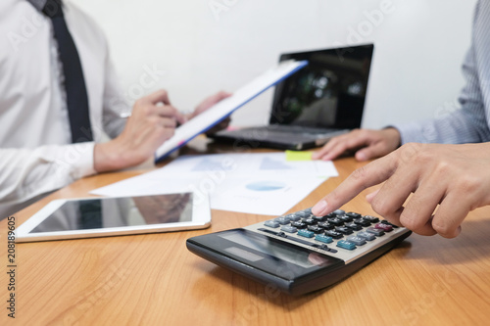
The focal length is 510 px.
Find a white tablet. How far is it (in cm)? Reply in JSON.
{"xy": [116, 216], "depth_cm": 49.3}
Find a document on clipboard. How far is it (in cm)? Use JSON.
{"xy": [227, 106], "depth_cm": 74.4}
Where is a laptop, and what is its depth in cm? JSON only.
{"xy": [313, 101], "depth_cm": 90.8}
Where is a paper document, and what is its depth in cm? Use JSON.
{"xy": [232, 180], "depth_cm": 61.3}
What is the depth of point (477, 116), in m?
0.754
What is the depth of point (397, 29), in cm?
105.7
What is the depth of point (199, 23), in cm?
118.9
